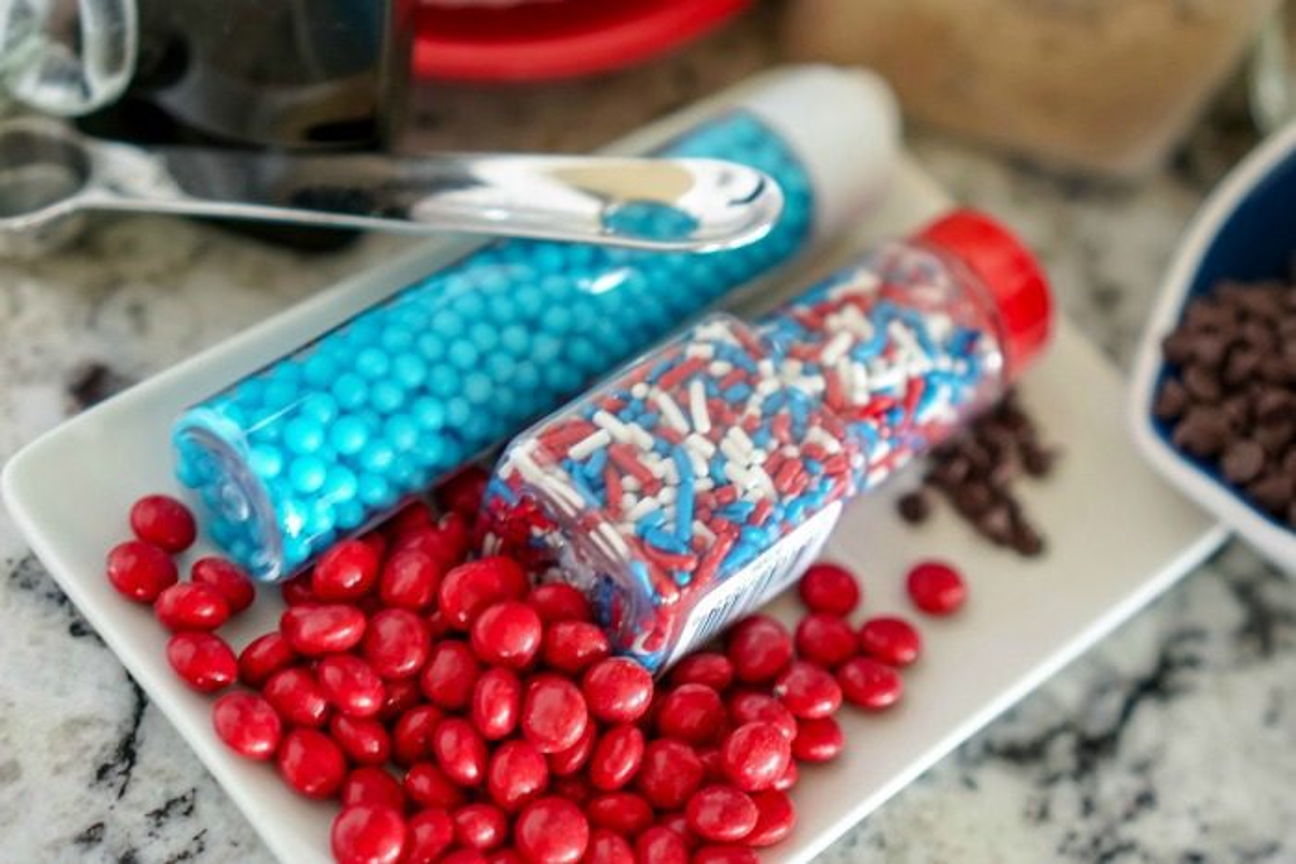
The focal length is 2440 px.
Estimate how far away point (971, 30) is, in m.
0.467
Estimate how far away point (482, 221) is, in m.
0.411
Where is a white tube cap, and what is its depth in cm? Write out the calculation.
Position in the image: (834, 135)
Opposite edges: (800, 67), (871, 209)
Size in the image = √((871 − 800)² + (209 − 67)²) = 159 px
Physical size ≈ 2.9 cm
Distance from the camera = focal length × physical size / size in the image = 2440 × 2.9 / 159 = 44.5 cm
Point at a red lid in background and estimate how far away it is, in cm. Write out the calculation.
Position in the image: (1000, 280)
Opposite edges: (958, 211), (1043, 346)
Size in the image = √((1043 − 958)² + (346 − 211)²) = 160 px
Physical size ≈ 2.8 cm
Distance from the camera = focal length × physical size / size in the image = 2440 × 2.8 / 160 = 42.7 cm
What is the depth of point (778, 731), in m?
0.383
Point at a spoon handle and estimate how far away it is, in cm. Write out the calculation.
Position in the image: (454, 193)
Opposite edges: (99, 176), (782, 204)
Size in the image = √((782 − 99)² + (204 − 176)²) = 684 px
Physical size ≈ 11.6 cm
Distance from the camera = focal length × physical size / size in the image = 2440 × 11.6 / 684 = 41.4 cm
